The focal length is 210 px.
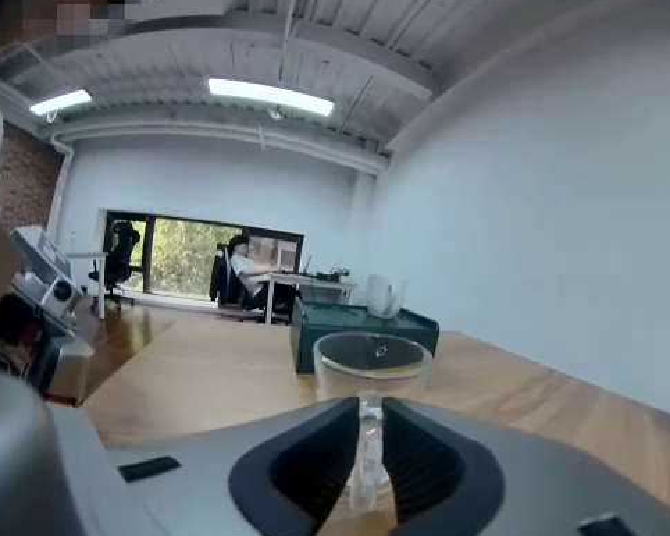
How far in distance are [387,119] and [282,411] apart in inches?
131.86

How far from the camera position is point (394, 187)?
2.530 m

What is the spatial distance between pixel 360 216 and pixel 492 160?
226.9 centimetres

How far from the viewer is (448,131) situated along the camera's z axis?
159.1 centimetres

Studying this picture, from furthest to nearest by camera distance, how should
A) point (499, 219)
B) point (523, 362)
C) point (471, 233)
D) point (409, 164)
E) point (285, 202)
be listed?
1. point (285, 202)
2. point (409, 164)
3. point (471, 233)
4. point (499, 219)
5. point (523, 362)

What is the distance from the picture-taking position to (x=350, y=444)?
0.083 meters

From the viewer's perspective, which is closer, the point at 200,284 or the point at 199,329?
the point at 199,329

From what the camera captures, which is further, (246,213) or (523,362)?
(246,213)

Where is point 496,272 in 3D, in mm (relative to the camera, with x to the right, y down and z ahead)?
(941, 5, 1015)

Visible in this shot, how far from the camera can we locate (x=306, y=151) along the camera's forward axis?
9.307ft

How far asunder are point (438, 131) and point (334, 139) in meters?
1.500

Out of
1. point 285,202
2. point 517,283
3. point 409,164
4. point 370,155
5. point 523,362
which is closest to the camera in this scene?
point 523,362

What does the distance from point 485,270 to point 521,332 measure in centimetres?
43.8

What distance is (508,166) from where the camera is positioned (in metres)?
0.989

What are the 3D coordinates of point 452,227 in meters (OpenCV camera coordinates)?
(0.881, -0.325, 1.442)

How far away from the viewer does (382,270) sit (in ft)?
8.003

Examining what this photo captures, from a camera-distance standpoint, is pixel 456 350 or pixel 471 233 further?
pixel 471 233

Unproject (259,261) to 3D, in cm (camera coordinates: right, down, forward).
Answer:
(-128.4, -12.9, 354.4)

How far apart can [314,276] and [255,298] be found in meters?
0.771

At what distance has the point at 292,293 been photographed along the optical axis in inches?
105.64

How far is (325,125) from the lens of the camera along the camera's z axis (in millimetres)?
3057

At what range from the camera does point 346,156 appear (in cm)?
287.4

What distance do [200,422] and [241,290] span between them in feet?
8.379
